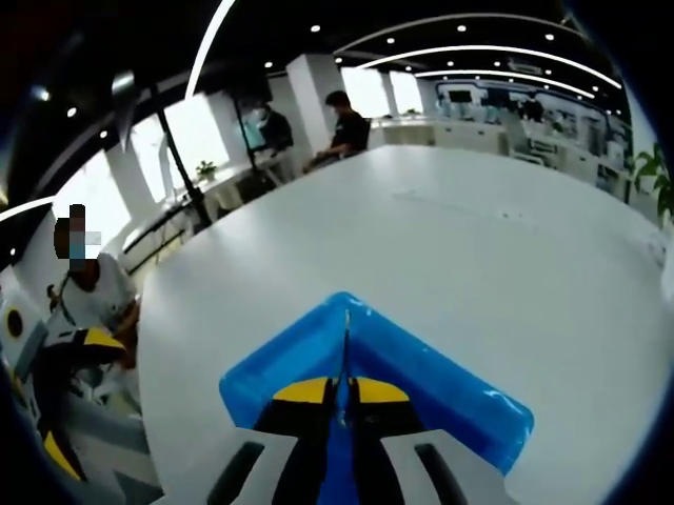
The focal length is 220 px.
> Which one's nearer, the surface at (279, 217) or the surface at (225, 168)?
the surface at (279, 217)
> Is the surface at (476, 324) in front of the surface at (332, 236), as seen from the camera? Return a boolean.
true
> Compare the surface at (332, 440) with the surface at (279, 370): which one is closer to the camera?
the surface at (332, 440)
